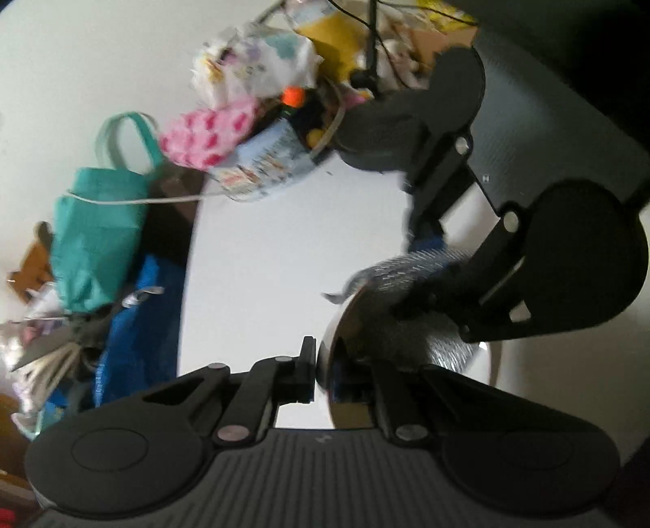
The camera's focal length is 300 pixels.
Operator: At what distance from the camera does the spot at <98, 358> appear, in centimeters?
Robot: Approx. 33.3cm.
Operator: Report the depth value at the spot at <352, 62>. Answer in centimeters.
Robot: Approx. 37.5cm.
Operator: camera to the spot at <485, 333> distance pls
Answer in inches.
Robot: Approx. 4.2in.
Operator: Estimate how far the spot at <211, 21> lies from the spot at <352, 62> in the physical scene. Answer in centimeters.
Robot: Approx. 26.1cm.
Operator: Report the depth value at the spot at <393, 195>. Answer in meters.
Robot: Approx. 0.303m.
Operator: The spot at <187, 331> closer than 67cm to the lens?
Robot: Yes.
